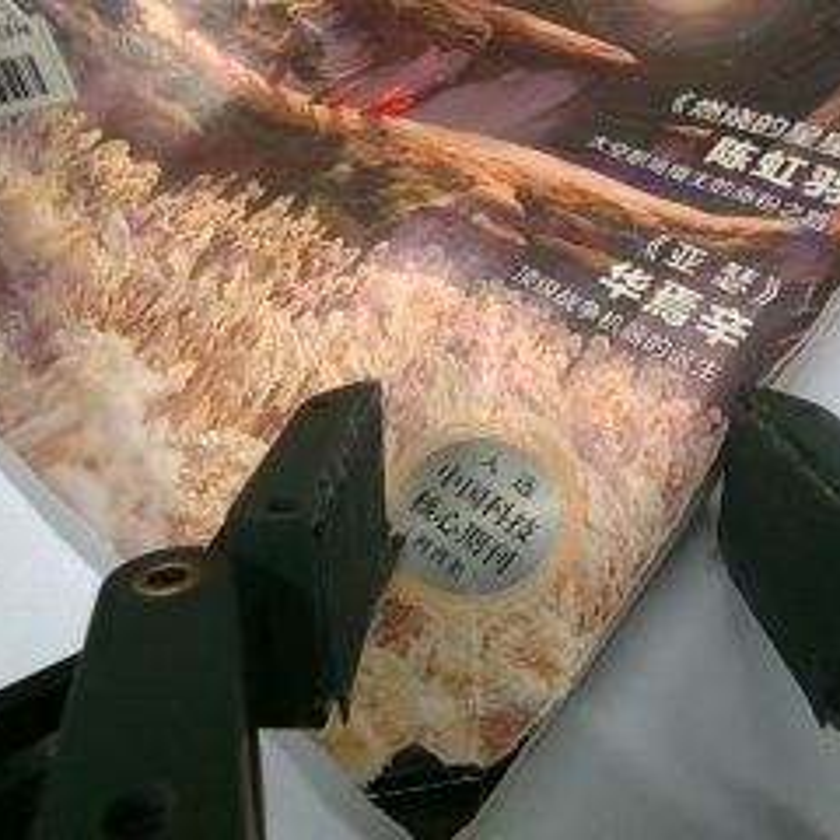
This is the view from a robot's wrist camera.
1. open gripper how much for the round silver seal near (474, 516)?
Approximately 2.0 cm.
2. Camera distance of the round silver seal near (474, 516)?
Approximately 9.1 cm.
